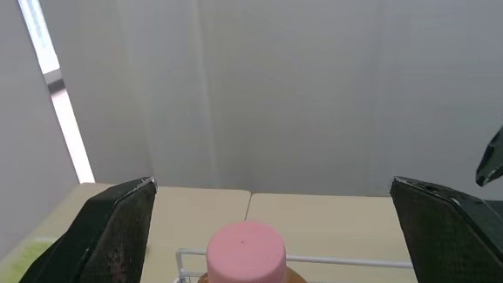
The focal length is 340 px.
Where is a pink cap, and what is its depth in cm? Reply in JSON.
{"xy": [246, 252], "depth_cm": 11.6}
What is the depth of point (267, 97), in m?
0.846
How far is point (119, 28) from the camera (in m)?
0.711
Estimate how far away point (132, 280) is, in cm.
7.8
